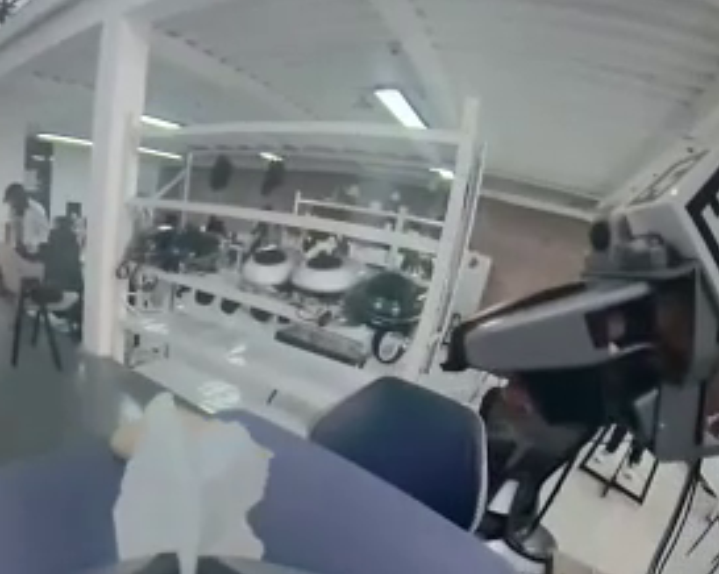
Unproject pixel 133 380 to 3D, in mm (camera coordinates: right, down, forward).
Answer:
(-1441, 592, 2244)

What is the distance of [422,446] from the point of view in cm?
93.1

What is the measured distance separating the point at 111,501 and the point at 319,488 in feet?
1.15

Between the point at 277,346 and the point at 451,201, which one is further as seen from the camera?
the point at 277,346

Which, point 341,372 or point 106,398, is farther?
point 341,372

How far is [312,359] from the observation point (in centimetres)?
254.1

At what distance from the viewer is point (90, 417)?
169.9 cm

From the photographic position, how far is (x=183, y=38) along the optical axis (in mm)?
3116

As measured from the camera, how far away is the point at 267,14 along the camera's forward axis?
2788 mm

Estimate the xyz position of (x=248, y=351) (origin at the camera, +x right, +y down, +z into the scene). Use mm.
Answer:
(-679, 401, 2446)

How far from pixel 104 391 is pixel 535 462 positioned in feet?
7.64

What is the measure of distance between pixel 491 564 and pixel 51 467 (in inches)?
28.00

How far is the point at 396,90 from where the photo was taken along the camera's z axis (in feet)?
10.78

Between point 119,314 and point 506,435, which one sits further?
point 119,314

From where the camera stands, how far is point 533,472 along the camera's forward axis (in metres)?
1.71

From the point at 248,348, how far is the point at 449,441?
5.989ft

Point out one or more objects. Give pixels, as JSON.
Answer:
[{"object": "white tissue", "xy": [193, 477]}]

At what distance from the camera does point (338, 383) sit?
226.7cm
